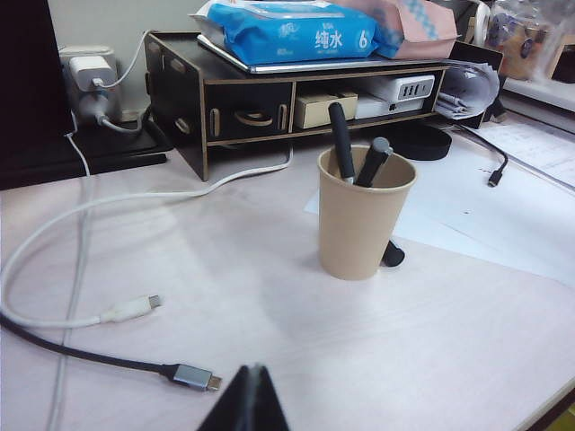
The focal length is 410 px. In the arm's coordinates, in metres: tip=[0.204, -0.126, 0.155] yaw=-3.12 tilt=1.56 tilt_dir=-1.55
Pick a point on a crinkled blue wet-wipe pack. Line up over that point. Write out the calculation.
Crinkled blue wet-wipe pack: at (287, 30)
Where the gripper would land: below the image
Gap right in the image ~ -0.003 m
Gap up in the image ~ 0.397 m
Image right, in the arm's axes = (cos(yaw), sin(yaw)) = (cos(-3.12), sin(-3.12)) = (-1.000, -0.022)
Image up, in the arm's axes = (-sin(yaw), cos(yaw)) = (0.022, -1.000)
Move = gap right * image right + gap up * image up = -0.003 * (-1.000, -0.022) + 0.397 * (0.022, -1.000) = (0.012, -0.397) m
New position = tip + move = (0.204, -0.126) + (0.012, -0.397) = (0.216, -0.523) m
Length of the move = sqrt(0.012**2 + (-0.397)**2) = 0.397 m
Lined up to begin with (within 0.02 m)? 0.397 >= 0.02, so no
